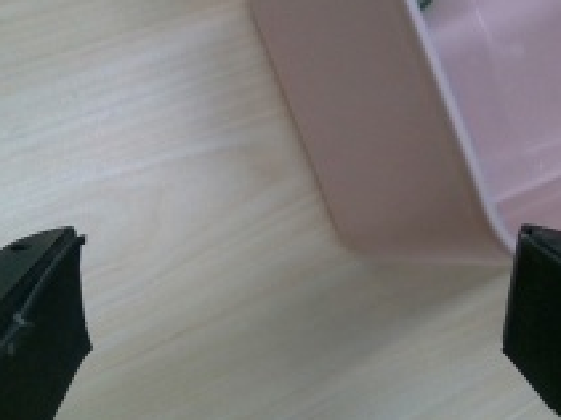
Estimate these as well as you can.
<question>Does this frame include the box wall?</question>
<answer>yes</answer>
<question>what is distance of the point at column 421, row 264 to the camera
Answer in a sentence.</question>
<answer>The point at column 421, row 264 is at a depth of 28.7cm.</answer>
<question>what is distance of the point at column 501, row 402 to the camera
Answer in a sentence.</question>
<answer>Judging by eye, the point at column 501, row 402 is 29.4cm from the camera.</answer>
